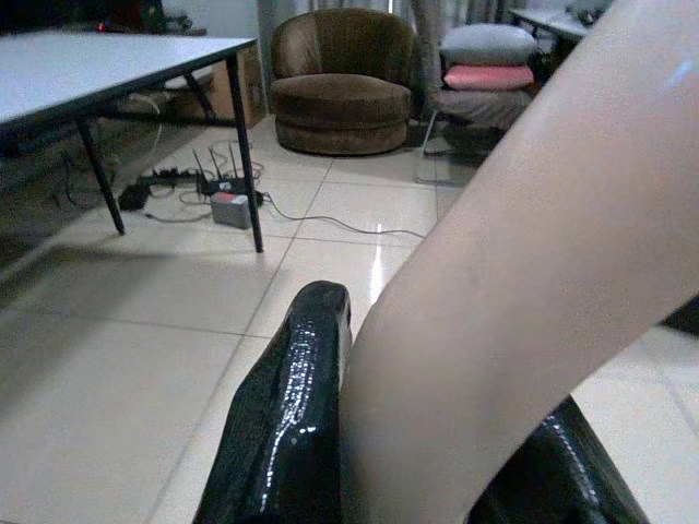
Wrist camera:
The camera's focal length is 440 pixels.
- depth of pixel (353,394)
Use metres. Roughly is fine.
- 0.06 metres
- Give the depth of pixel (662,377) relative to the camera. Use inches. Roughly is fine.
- 40 inches
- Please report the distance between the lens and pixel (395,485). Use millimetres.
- 60 millimetres
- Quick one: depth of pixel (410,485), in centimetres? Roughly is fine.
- 6 centimetres
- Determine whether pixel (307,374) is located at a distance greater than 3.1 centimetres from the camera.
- Yes
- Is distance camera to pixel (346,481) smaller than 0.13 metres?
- Yes
